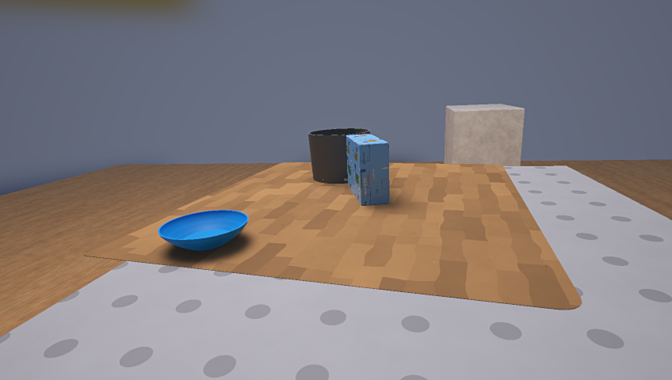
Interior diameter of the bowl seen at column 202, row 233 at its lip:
3.1 inches
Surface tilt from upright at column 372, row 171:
0 degrees
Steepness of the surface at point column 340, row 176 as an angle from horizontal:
87 degrees
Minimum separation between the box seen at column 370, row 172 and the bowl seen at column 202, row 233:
5.7 inches
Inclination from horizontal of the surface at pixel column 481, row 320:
0 degrees
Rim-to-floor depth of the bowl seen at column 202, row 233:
0.6 inches
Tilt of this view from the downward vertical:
75 degrees
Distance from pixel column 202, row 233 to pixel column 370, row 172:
7.9 inches
